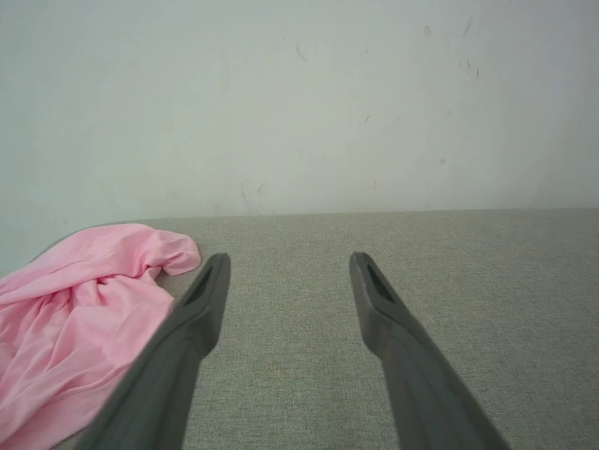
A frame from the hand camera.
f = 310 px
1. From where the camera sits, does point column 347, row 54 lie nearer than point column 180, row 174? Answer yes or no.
Yes.
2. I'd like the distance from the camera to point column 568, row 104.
Approx. 0.535 metres.
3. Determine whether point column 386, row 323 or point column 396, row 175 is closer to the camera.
Point column 386, row 323.
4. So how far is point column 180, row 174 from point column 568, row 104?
Approx. 0.738 metres.
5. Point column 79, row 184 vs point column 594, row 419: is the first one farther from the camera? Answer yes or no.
Yes.
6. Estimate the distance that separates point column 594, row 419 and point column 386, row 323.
Approx. 0.259 metres.
